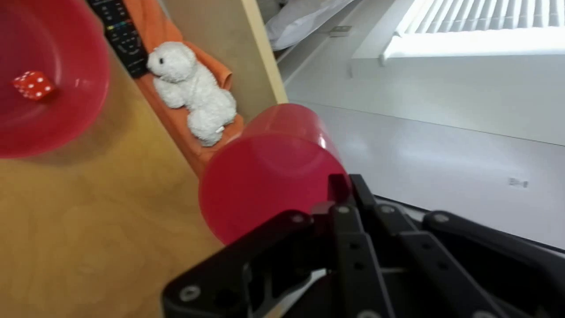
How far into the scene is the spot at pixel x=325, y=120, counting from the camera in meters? 1.113
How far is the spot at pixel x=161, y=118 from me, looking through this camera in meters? 0.548
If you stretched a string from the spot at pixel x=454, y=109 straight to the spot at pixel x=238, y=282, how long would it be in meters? 1.116
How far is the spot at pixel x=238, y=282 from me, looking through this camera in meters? 0.089
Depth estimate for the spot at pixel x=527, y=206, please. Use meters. 0.727
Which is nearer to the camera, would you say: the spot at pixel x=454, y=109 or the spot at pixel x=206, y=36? spot at pixel x=206, y=36
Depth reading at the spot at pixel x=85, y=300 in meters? 0.308
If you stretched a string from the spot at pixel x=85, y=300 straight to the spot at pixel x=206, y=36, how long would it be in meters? 0.445
